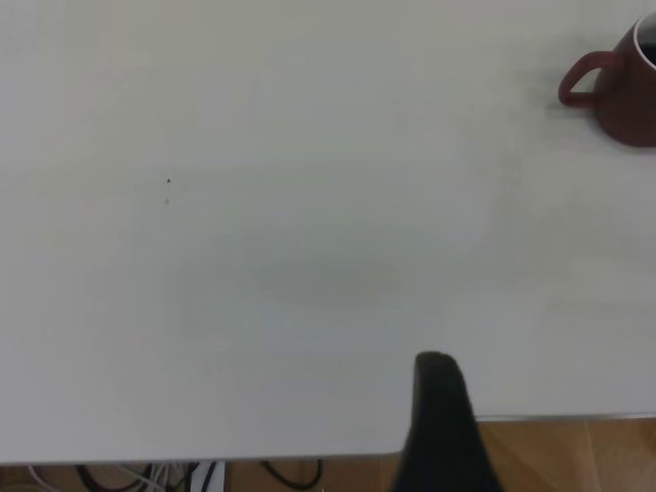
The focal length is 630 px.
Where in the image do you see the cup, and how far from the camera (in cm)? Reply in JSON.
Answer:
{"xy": [626, 88], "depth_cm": 52.2}

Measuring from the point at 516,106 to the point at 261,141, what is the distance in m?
0.237

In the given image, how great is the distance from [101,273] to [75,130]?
0.492 feet

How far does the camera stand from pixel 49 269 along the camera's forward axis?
521mm

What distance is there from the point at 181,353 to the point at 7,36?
38.6 cm

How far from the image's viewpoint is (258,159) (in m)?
0.564

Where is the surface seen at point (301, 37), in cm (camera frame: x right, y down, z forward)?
(-3.3, -21.4, 62.5)

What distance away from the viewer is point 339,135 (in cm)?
57.4

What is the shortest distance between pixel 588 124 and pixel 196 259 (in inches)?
14.60

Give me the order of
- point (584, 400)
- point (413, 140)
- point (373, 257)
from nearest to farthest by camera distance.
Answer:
point (584, 400)
point (373, 257)
point (413, 140)

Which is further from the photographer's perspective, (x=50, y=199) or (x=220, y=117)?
(x=220, y=117)

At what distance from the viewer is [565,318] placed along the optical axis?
49.7 cm

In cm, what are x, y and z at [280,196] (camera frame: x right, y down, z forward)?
(-4.8, -5.0, 54.8)

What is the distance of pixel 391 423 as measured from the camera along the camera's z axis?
464 mm

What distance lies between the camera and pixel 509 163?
0.559 metres

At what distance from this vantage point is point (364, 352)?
0.487 m

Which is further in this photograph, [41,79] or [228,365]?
[41,79]

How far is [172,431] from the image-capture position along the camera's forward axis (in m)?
0.464
